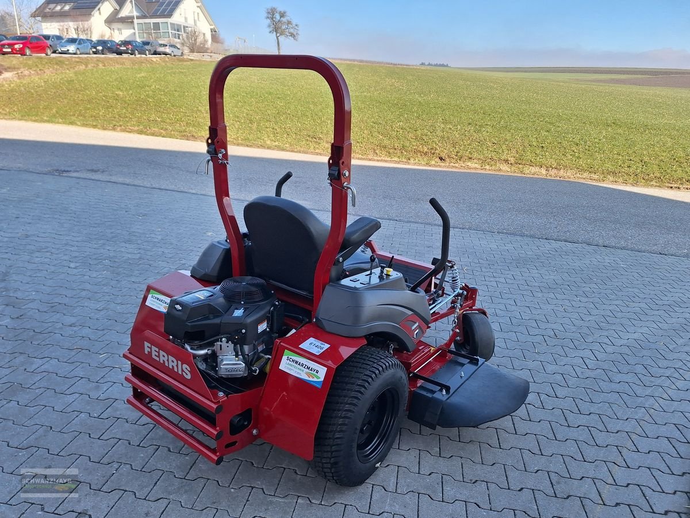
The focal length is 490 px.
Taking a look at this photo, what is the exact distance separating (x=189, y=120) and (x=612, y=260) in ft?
45.9

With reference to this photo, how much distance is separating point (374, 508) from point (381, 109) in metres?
18.9

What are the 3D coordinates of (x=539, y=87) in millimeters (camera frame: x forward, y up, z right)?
(34844, 12296, 13944)

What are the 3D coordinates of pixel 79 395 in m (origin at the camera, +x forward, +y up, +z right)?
(3.32, -0.93, -1.81)

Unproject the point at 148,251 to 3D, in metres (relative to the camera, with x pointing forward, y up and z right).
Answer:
(5.86, 0.09, -2.36)

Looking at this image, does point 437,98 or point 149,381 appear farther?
point 437,98

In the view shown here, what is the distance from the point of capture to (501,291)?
5.38 meters

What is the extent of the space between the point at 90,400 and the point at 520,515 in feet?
9.07

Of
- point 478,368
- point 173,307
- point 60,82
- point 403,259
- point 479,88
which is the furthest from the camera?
point 479,88

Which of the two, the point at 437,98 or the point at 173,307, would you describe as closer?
the point at 173,307

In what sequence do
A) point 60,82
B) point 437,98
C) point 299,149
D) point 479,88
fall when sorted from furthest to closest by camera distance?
point 479,88
point 437,98
point 60,82
point 299,149

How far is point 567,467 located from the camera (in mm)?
2961

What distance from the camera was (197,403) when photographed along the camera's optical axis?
2432mm

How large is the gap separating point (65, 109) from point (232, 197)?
458 inches

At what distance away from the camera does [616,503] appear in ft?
8.91

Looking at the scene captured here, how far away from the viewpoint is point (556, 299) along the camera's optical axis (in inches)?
207

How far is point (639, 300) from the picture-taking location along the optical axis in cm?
537

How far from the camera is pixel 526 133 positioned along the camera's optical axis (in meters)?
16.8

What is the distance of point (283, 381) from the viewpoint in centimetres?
245

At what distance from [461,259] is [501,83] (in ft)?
114

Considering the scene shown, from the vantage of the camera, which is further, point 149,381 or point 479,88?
point 479,88

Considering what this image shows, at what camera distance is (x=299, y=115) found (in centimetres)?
1762

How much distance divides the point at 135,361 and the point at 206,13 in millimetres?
75161
